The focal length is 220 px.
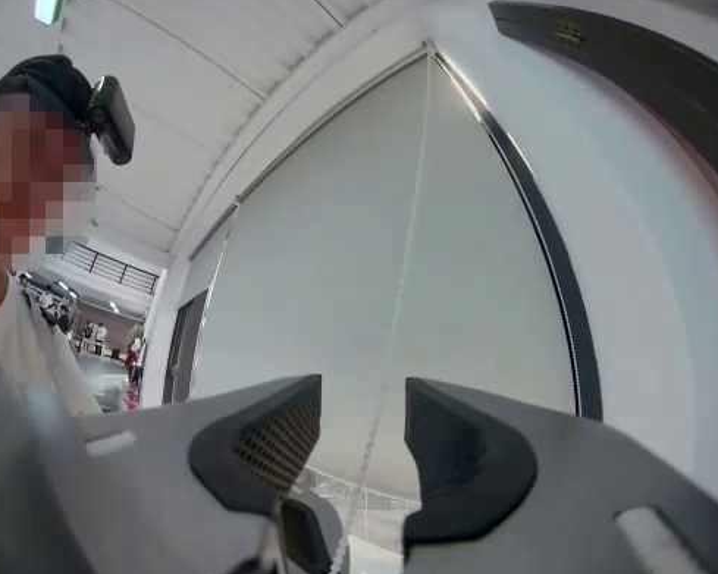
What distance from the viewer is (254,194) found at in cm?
138.8

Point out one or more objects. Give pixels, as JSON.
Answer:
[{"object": "chain", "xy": [400, 295]}]

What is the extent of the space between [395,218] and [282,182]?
0.870 m

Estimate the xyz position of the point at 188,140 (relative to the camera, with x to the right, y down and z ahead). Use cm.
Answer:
(-141.3, -117.4, 133.3)

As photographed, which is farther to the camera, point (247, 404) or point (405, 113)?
point (405, 113)

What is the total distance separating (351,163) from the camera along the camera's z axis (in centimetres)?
73.4

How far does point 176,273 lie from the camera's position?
2487 millimetres

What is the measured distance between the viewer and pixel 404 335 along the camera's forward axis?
0.429 m

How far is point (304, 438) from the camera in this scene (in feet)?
0.314

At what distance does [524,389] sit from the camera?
272 mm

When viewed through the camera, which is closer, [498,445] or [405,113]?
[498,445]

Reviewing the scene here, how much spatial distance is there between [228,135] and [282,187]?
0.917m

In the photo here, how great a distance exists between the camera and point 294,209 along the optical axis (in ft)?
2.960

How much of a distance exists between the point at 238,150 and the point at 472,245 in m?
1.645

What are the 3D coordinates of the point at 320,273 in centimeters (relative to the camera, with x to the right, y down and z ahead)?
(-11.3, -3.9, 65.1)

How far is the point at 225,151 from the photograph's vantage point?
1485 mm

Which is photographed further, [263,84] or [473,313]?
[263,84]

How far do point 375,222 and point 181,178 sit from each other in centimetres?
229.5
